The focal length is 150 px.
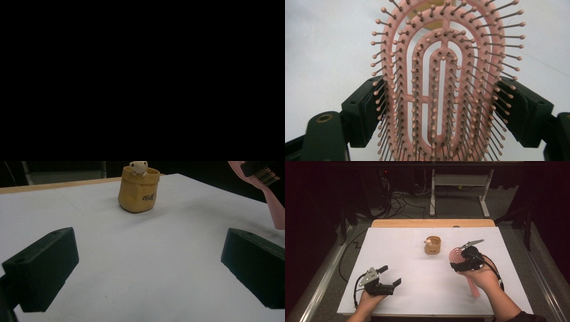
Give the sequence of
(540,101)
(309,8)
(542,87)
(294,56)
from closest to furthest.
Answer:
1. (540,101)
2. (542,87)
3. (294,56)
4. (309,8)

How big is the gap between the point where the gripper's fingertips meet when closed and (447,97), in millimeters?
32

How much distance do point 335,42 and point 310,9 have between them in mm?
94

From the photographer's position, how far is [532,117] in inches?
2.59

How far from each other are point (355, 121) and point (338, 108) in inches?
6.64

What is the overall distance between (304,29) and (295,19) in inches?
1.30

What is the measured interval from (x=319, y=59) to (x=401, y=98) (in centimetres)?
22.1

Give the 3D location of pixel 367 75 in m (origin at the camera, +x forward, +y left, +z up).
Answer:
(0.221, 0.091, 0.007)

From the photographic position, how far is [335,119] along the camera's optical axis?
0.060 metres

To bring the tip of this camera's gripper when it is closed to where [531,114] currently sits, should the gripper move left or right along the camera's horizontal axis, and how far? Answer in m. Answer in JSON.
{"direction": "right", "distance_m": 0.039}

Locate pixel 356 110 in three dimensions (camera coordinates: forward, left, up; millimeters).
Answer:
(64, 31, -13)

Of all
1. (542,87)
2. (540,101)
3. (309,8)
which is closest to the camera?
(540,101)

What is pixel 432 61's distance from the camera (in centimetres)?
7.8

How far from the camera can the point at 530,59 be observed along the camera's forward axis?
0.739ft

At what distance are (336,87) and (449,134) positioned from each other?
199 mm

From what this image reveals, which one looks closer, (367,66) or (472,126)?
(472,126)

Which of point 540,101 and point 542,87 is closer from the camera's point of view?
point 540,101

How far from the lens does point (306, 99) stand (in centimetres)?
21.0

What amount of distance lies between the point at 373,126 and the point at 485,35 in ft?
0.245

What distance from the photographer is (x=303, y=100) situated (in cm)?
20.9

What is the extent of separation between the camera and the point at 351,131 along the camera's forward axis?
65 millimetres

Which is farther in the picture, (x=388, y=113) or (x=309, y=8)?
(x=309, y=8)

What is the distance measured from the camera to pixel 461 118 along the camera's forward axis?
83 mm

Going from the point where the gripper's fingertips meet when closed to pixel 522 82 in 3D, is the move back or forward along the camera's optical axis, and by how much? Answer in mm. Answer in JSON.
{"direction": "forward", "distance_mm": 100}

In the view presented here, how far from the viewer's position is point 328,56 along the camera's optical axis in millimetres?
234

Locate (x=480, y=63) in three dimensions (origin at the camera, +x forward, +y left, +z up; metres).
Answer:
(0.078, -0.029, 0.009)

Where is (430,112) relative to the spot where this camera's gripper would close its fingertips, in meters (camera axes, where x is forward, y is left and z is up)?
(-0.030, 0.007, -0.012)
